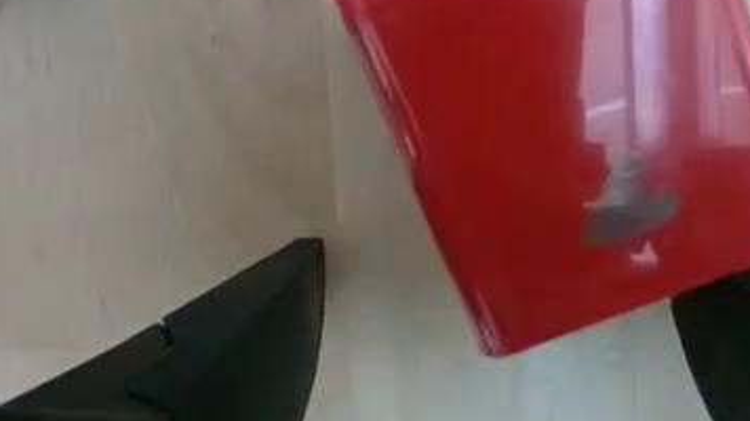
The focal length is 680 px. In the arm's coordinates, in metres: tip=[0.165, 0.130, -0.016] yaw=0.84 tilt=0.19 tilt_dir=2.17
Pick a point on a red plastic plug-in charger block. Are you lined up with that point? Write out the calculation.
Red plastic plug-in charger block: pixel (565, 102)
Spot straight below the gripper: (496, 261)
Offset right in the image ≈ 0.002 m
Offset up in the image ≈ 0.030 m
Image right, in the arm's axes = (cos(yaw), sin(yaw)) = (cos(0.84), sin(0.84)) = (0.667, 0.745)
Image up, in the arm's axes = (-sin(yaw), cos(yaw)) = (-0.745, 0.667)
Move = offset right × image right + offset up × image up = 0.002 × (0.667, 0.745) + 0.030 × (-0.745, 0.667) = (-0.021, 0.021) m
New position = tip + move = (0.165, 0.130) + (-0.021, 0.021) = (0.144, 0.151) m
Distance to move = √((-0.021)² + 0.021²) = 0.030 m
Lined up (within 0.02 m)? 0.030 ≥ 0.02, so no
